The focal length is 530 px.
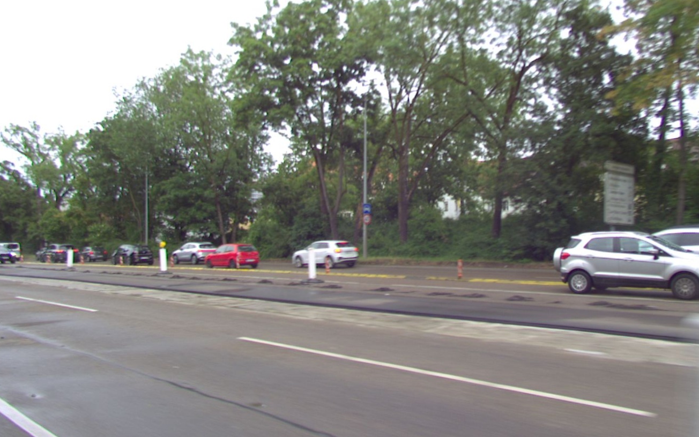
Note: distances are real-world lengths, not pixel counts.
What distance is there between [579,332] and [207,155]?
44.4 metres

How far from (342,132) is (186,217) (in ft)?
60.1

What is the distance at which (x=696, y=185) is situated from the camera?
23137mm

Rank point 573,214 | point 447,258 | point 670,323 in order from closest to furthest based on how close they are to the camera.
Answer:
point 670,323
point 573,214
point 447,258

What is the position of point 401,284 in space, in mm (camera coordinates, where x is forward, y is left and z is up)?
(17469, -1731, -2139)

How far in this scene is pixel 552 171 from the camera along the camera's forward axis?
2503 centimetres

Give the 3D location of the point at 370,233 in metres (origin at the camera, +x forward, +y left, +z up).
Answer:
(35.65, -1.45, -0.99)

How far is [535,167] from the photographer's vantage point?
76.9 feet

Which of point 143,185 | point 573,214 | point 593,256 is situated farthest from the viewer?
point 143,185

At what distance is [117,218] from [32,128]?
20.8m

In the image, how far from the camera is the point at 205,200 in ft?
155

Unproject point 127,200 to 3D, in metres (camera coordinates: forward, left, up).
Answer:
(55.12, 22.00, 1.71)

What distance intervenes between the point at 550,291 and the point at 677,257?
3.21 m

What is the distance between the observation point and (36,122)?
7082 centimetres

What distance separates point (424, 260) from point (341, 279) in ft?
31.6

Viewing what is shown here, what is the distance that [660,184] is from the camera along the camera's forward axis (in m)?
22.8

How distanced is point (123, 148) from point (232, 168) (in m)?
9.84

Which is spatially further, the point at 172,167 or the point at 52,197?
the point at 52,197

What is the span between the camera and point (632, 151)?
79.2 feet

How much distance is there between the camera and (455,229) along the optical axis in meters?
32.4

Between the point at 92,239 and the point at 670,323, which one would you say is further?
the point at 92,239

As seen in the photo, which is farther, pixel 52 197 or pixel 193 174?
pixel 52 197

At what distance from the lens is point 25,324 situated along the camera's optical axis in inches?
421
